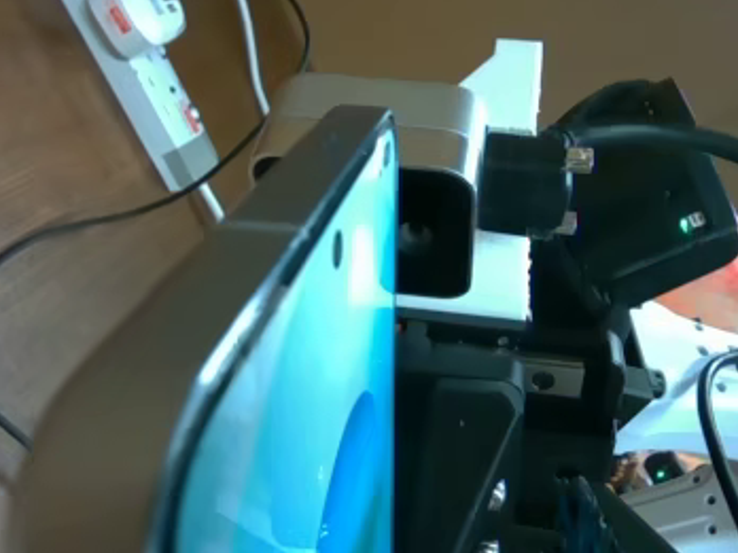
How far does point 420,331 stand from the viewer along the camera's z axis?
0.524 ft

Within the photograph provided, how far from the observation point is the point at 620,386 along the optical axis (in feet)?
0.552

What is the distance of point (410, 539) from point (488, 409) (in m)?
0.031

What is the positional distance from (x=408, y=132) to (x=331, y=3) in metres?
0.746

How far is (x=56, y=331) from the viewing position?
40.1 cm

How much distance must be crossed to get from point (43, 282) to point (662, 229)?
1.105 ft

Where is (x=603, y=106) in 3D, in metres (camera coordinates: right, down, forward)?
(0.077, -0.055, 0.217)

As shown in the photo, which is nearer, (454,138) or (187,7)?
(454,138)

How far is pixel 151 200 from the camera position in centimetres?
51.1

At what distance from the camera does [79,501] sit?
1.49 inches

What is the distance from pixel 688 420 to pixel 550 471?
146mm

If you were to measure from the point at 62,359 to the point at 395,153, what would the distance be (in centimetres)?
34.7

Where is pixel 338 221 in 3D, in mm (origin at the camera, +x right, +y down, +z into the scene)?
(-3, -5, 67)

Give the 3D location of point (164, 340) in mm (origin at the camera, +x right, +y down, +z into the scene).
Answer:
(-13, 4, 46)

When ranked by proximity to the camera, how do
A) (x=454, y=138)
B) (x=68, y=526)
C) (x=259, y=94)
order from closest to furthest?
(x=68, y=526) < (x=454, y=138) < (x=259, y=94)

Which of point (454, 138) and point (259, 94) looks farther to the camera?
point (259, 94)

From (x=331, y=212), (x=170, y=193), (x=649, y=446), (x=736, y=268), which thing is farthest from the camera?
(x=736, y=268)

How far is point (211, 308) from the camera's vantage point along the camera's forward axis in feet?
0.160

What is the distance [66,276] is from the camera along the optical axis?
1.379 feet

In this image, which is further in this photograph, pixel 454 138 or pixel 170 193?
pixel 170 193

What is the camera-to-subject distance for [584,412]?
6.85 inches

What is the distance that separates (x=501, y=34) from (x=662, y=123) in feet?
2.095

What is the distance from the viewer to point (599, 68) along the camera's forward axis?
30.85 inches
